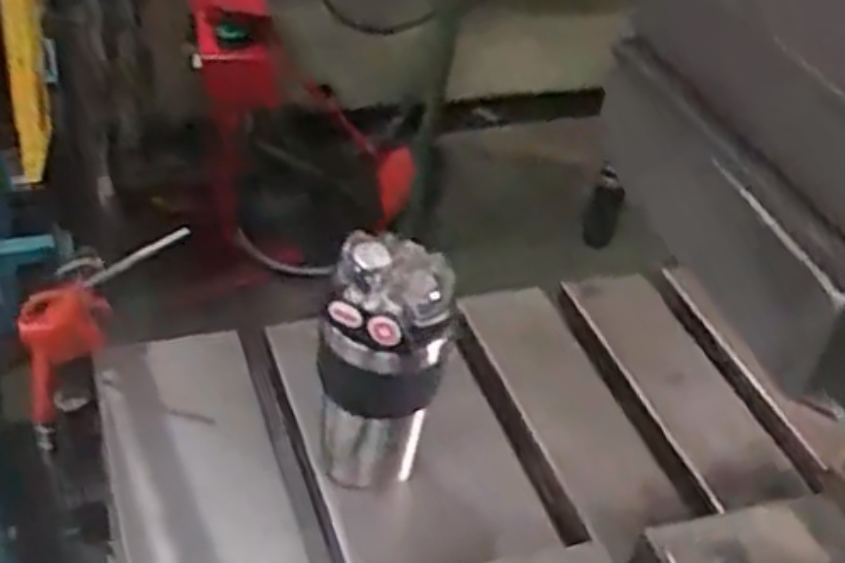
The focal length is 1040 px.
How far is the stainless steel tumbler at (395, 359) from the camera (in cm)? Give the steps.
Edge pixels: (410, 238), (345, 487)
Physical size ≈ 17.0 cm
Size in the image = sqrt((410 - 345)^2 + (487 - 238)^2) = 257 px
Depth = focal length * physical size / size in the image = 1040 * 17.0 / 257 = 68.8 cm
